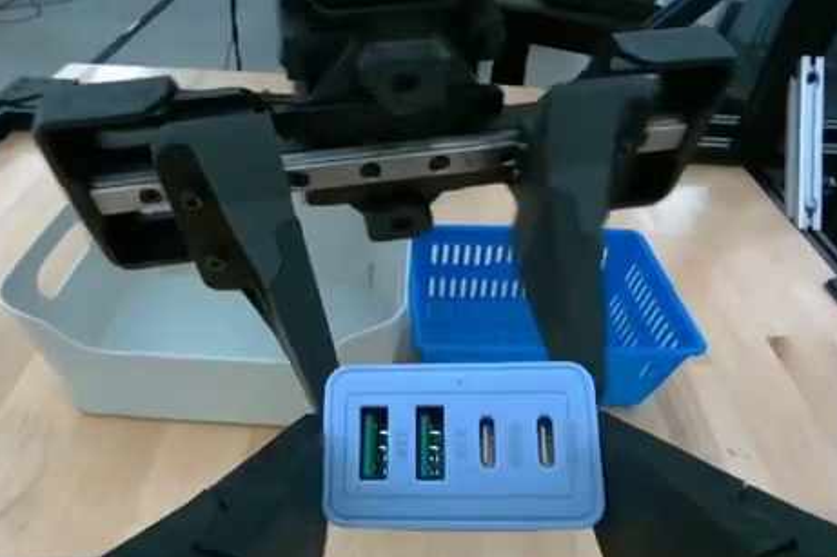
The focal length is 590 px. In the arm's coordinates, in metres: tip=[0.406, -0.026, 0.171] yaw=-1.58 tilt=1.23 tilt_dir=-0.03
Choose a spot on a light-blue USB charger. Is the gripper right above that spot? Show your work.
Light-blue USB charger: pixel (465, 445)
Going straight down, the gripper lands at: (451, 433)
Gap right in the picture ≈ 0.001 m
Gap up in the picture ≈ -0.011 m
Picture right, in the arm's axes = (cos(yaw), sin(yaw)) = (cos(-1.58), sin(-1.58)) = (-0.009, -1.000)
Picture up, in the arm's axes = (-sin(yaw), cos(yaw)) = (1.000, -0.009)
Move = gap right × picture right + gap up × picture up = 0.001 × (-0.009, -1.000) + (-0.011) × (1.000, -0.009) = (-0.011, -0.001) m
New position = tip + move = (0.406, -0.026) + (-0.011, -0.001) = (0.395, -0.027) m
Length of the move = √((-0.011)² + (-0.001)²) = 0.011 m
Lined up (within 0.02 m)? 0.011 < 0.02, so yes
